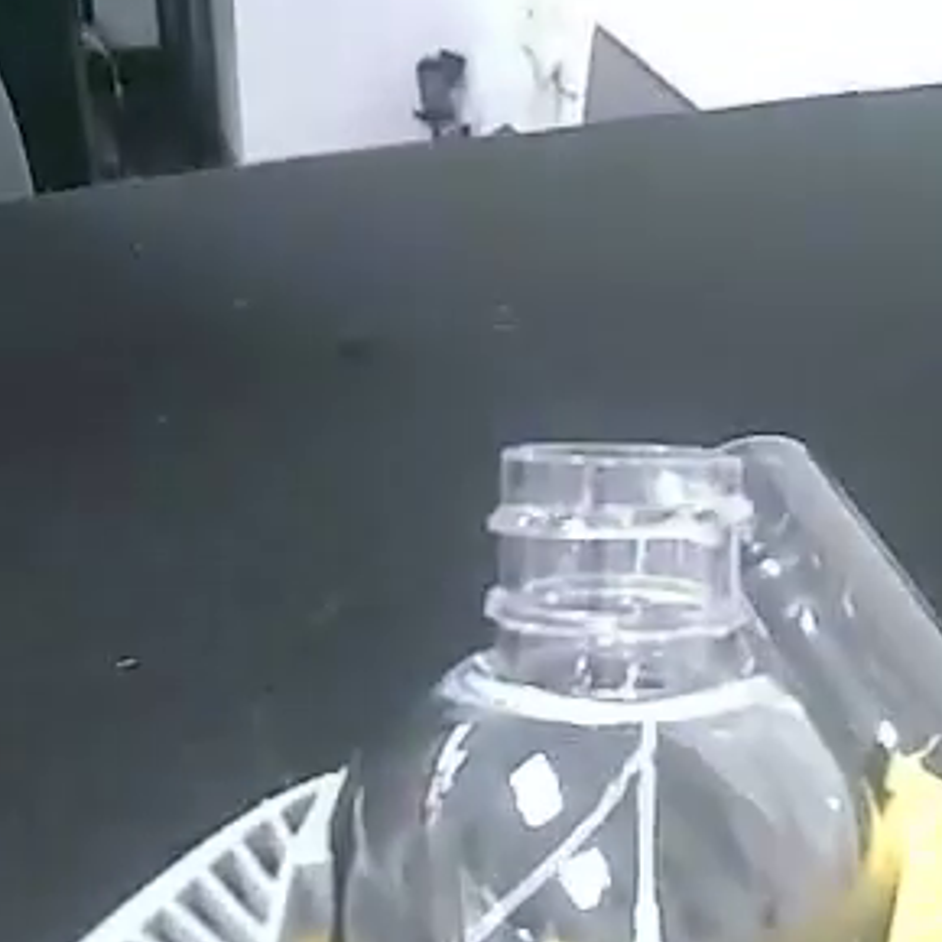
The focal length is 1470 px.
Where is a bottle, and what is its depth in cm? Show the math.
Location: (609, 839)
Edge pixels: (342, 894), (849, 894)
Apparent span = 849 − 342 = 507 px
True span ≈ 3.8 cm
Depth = focal length × true span ÷ apparent span = 1470 × 3.8 ÷ 507 = 11.0 cm
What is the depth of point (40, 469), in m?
0.377
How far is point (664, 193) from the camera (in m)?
0.526
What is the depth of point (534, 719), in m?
0.106
